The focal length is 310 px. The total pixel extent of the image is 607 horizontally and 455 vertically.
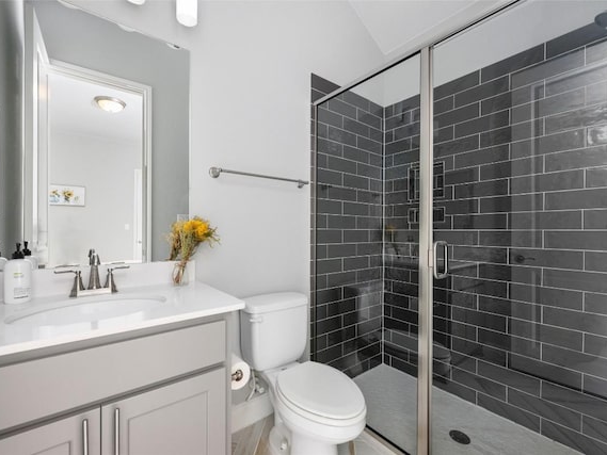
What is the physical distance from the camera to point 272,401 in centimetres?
151

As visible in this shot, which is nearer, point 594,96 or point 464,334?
point 594,96

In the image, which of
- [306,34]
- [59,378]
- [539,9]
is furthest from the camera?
[306,34]

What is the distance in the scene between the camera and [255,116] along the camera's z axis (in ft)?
5.79

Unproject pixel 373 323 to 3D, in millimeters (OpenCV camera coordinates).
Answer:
(493, 676, 2167)

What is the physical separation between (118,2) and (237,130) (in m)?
0.73

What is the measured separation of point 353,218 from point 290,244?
48 cm

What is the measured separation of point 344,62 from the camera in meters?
2.29

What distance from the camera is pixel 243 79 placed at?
1708mm

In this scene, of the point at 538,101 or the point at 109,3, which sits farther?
the point at 538,101

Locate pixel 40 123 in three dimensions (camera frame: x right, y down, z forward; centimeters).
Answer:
(-103, -41, 117)

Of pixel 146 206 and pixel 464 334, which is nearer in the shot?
pixel 146 206

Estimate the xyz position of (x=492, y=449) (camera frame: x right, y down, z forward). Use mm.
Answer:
(954, 1123, 1575)

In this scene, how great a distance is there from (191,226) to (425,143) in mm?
1185

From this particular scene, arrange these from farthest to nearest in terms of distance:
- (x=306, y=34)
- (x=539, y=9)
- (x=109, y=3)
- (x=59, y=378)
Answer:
(x=306, y=34)
(x=539, y=9)
(x=109, y=3)
(x=59, y=378)

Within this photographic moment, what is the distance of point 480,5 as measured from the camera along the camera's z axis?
2.05 meters

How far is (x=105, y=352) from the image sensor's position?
31.9 inches

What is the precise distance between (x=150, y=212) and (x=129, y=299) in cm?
42

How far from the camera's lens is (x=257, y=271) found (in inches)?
70.0

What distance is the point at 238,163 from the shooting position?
1685mm

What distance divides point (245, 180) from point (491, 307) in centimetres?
160

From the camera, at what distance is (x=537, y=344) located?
1676 millimetres

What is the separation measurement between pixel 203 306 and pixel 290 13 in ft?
6.15
